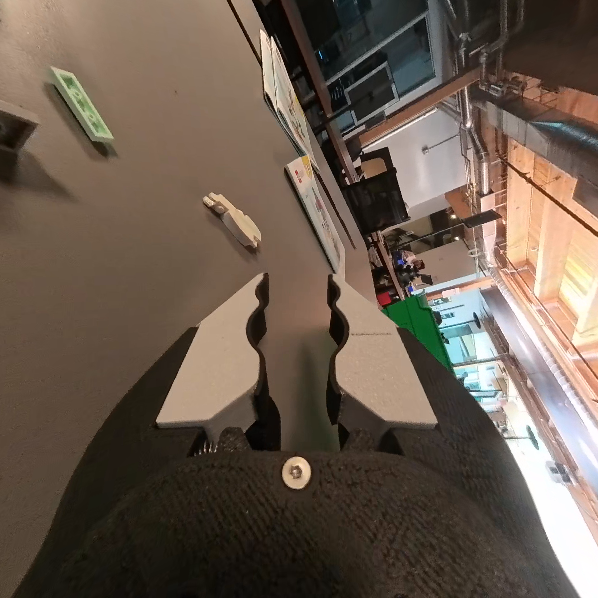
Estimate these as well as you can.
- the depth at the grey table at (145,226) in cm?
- Approximately 11.1 cm.
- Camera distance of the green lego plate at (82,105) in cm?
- Looks like 10.0 cm.
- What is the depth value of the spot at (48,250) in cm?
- Looks like 7.8 cm.
